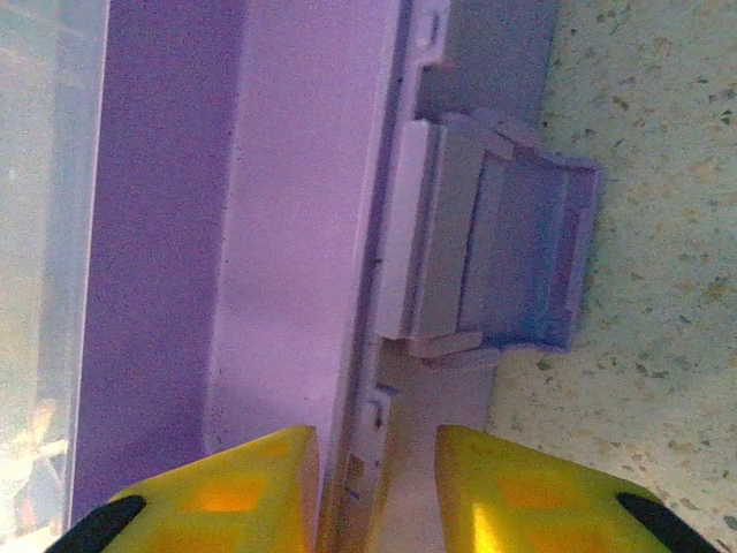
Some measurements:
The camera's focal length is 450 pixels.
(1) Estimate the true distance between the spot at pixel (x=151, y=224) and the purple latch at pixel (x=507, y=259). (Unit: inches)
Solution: 5.7 in
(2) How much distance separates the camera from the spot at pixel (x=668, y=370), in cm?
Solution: 10.6 cm
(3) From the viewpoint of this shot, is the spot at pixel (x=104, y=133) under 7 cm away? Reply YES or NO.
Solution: NO
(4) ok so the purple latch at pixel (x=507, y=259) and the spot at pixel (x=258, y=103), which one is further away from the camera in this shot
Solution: the spot at pixel (x=258, y=103)
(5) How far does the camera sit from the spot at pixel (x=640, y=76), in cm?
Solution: 10.9 cm
